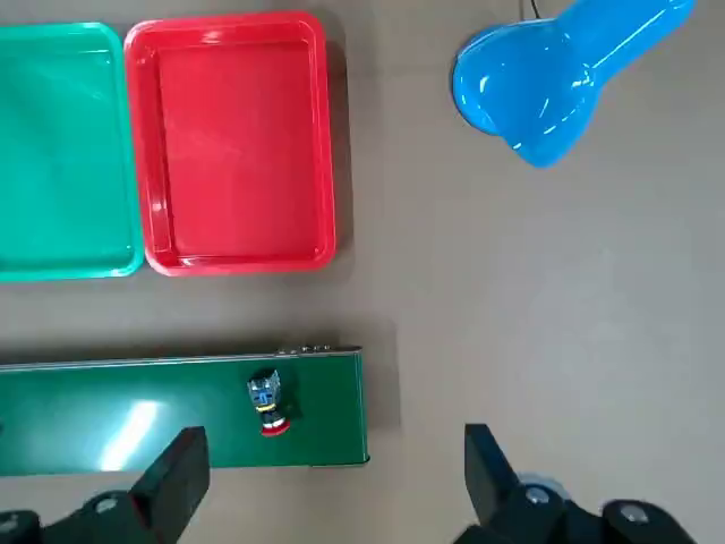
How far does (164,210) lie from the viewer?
24.01 inches

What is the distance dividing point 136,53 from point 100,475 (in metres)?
0.617

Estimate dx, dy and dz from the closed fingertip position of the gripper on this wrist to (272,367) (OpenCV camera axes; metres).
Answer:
(-0.112, 0.068, 0.420)

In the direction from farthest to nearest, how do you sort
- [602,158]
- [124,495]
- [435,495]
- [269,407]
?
[435,495] > [602,158] > [269,407] > [124,495]

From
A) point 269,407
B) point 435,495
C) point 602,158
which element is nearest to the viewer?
point 269,407

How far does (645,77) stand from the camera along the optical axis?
57.4 cm

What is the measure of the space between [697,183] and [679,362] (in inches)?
9.88

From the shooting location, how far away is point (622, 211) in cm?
59.7

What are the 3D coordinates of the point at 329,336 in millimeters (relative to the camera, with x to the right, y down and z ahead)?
(-51, 89, 634)

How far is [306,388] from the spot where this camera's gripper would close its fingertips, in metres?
0.439

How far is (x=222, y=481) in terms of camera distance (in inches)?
26.31

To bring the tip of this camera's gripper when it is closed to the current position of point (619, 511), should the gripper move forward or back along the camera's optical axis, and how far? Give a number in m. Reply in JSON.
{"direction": "back", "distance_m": 0.067}

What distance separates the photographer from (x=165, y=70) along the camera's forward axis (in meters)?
0.590

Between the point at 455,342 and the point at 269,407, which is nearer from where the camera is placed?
the point at 269,407

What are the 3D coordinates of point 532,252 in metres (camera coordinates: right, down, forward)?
(0.235, -0.030, 0.609)

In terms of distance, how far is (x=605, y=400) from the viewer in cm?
63.2

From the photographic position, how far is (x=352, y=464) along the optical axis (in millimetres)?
594

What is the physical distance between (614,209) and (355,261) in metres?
0.363

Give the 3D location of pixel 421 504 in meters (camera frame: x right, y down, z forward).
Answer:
(0.088, 0.351, 0.662)

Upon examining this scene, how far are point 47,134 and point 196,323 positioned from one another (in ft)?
1.099

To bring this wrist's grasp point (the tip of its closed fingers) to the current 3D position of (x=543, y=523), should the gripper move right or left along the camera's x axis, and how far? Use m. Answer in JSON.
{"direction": "right", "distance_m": 0.044}

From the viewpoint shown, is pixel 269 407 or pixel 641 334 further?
pixel 641 334

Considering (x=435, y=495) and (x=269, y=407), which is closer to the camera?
(x=269, y=407)

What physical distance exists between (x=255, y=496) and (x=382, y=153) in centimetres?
54.7

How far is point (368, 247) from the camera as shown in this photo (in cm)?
61.6

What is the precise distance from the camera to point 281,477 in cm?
66.5

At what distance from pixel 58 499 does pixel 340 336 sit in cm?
51.6
